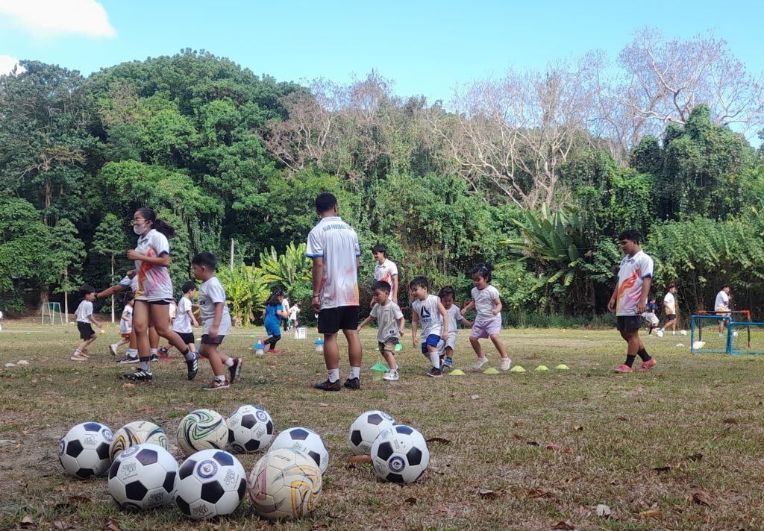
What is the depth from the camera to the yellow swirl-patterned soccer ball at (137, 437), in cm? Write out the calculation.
Edge pixels: (109, 449), (166, 435)
Actual size across the line of sight: about 36.3 cm
Size in the image = sqrt((166 - 109)^2 + (449 - 435)^2) = 59 px
Focal length: about 710 px
Depth = focal length * actual size / size in the image = 710 * 36.3 / 59 = 436.8 cm
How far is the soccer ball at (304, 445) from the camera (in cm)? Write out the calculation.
Edge pixels: (275, 438), (329, 460)
Actual size across the line of sight: about 33.7 cm
Size in the image = sqrt((329 - 275)^2 + (460 - 438)^2) = 58 px
Depth = focal length * actual size / size in the image = 710 * 33.7 / 58 = 412.5 cm
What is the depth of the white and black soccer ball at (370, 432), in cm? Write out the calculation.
Edge pixels: (386, 412), (353, 454)
Actual size across the line of sight: about 34.5 cm
Size in the image = sqrt((386 - 353)^2 + (454 - 412)^2) = 53 px
Depth = focal length * actual size / size in the image = 710 * 34.5 / 53 = 462.2 cm
